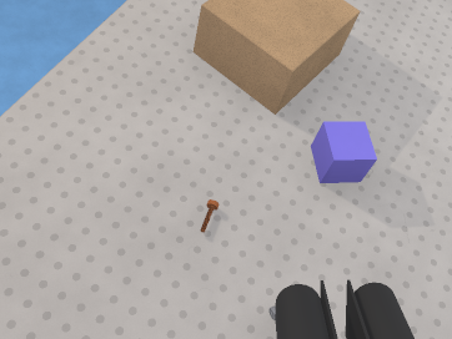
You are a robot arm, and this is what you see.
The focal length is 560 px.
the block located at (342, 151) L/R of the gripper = right
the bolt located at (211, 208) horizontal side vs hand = left
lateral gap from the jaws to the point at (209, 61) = 54 millimeters to the left
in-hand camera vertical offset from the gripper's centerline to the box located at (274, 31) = 14 millimeters up
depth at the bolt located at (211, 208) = 448 millimeters
